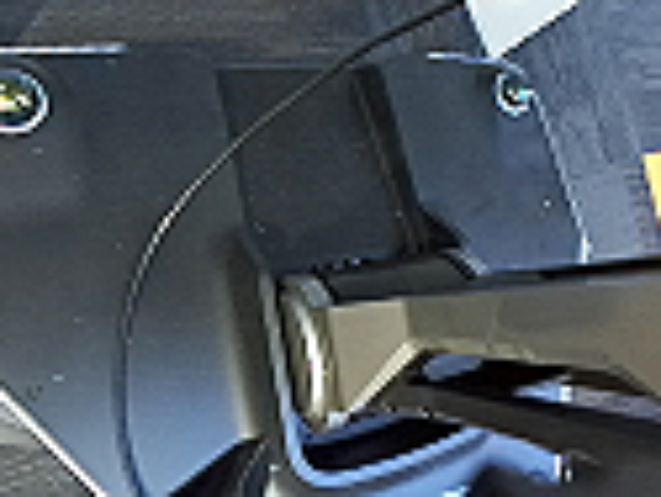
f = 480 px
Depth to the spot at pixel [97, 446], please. Maybe 0.358 m.
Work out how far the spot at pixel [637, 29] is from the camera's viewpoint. That's 1.139 m.
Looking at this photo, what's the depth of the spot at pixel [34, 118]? Somewhere near 0.394 m.
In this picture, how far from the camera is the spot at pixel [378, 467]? Roughly 0.407 m.
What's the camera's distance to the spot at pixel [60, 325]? It's about 0.367 m away.
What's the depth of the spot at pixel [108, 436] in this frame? Close to 0.362 m.
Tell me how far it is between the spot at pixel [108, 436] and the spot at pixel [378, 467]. Best guess: 0.223 m.
